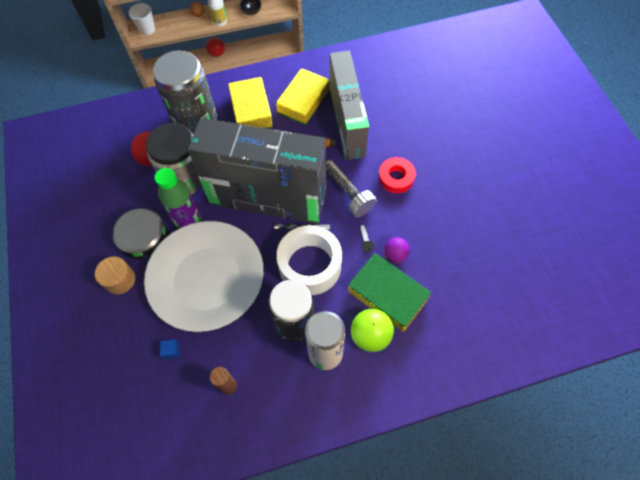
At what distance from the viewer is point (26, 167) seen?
960mm

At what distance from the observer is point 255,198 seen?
2.821ft

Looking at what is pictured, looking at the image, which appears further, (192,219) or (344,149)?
(344,149)

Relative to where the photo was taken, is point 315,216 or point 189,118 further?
point 189,118

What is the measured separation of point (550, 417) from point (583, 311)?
3.074 ft

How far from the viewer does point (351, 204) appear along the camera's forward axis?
34.43 inches

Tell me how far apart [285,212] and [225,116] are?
26.4 cm

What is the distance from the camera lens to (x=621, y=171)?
3.073 feet

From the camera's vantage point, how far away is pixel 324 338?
0.672 metres

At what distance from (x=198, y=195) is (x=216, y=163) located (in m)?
0.159

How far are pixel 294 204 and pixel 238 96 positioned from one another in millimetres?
276

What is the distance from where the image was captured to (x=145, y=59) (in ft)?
7.484

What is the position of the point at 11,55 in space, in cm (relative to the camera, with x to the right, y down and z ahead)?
(-139.5, -83.4, 230.4)

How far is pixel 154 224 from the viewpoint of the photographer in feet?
2.830

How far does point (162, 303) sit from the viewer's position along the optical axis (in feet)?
2.691

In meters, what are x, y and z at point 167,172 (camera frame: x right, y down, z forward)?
(-0.233, -0.103, 0.779)

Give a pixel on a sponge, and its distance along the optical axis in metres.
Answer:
(303, 96), 0.984 metres

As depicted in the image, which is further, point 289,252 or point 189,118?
point 189,118

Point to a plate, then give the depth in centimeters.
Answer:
[203,276], 85.3 centimeters
